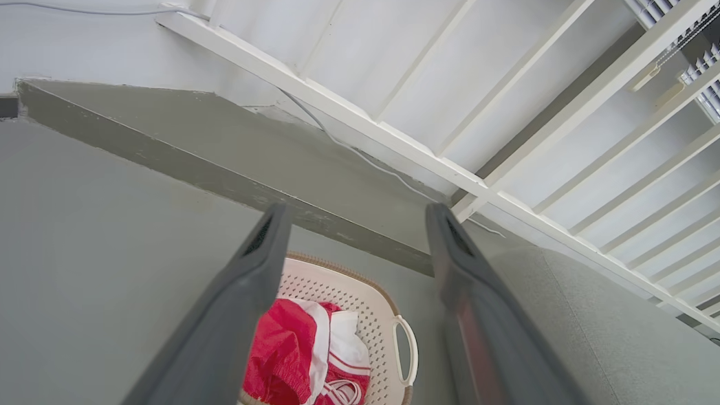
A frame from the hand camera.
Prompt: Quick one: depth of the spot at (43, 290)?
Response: 17.0 inches.

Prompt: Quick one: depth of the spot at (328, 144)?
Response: 39.5 inches.

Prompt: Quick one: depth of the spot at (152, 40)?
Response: 24.6 inches.

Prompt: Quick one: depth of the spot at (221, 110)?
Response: 31.8 inches.

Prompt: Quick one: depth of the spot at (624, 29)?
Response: 35.2 inches.

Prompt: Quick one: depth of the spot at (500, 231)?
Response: 51.8 inches.

